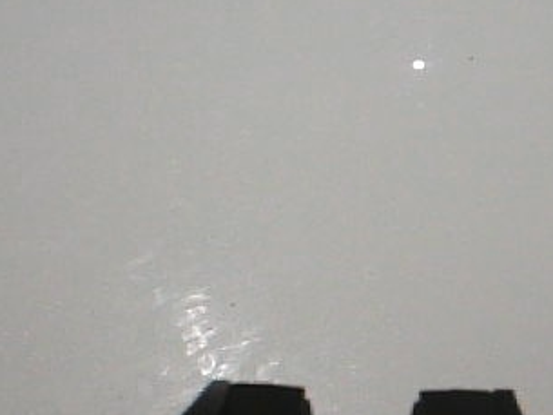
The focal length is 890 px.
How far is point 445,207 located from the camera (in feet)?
1.634

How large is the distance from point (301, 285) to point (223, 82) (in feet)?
0.579

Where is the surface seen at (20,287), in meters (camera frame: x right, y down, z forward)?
(-0.128, 0.041, 0.465)

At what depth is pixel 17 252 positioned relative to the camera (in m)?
0.481

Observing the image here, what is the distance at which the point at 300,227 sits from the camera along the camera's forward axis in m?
0.490

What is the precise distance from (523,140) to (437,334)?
0.162 meters

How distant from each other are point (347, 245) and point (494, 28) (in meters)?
0.234

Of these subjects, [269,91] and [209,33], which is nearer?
[269,91]

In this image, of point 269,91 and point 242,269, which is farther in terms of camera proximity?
point 269,91

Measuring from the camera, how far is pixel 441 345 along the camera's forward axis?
431 millimetres

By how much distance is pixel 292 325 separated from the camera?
1.453 feet

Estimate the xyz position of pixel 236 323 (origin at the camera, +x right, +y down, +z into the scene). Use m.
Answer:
(-0.020, 0.058, 0.445)

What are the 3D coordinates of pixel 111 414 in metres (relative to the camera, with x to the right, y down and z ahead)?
(-0.074, 0.094, 0.411)

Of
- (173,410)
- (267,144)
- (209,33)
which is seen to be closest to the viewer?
(173,410)

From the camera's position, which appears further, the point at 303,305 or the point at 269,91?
the point at 269,91

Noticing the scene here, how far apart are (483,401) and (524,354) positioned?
0.332 m

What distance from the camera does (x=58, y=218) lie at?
0.499 m

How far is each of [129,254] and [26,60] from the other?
187mm

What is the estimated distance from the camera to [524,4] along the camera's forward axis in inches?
25.27

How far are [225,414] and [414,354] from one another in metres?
0.330

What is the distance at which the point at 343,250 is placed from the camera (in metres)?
0.477

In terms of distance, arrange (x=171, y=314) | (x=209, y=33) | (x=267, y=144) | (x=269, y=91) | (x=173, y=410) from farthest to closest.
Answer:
(x=209, y=33), (x=269, y=91), (x=267, y=144), (x=171, y=314), (x=173, y=410)

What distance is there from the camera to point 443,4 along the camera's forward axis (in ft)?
2.107
